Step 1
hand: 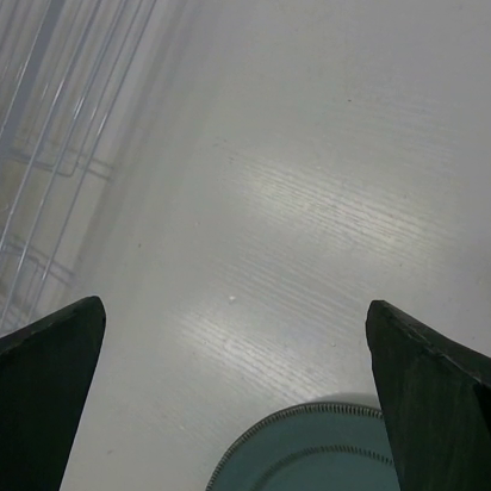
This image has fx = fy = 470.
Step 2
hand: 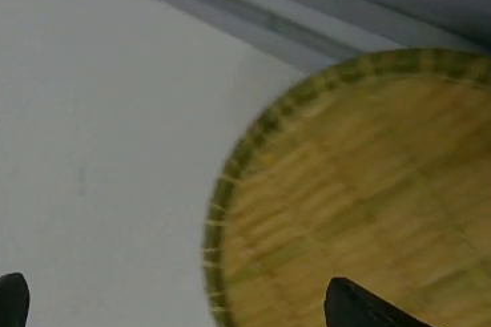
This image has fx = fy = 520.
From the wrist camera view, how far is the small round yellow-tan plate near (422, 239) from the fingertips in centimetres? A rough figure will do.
13 centimeters
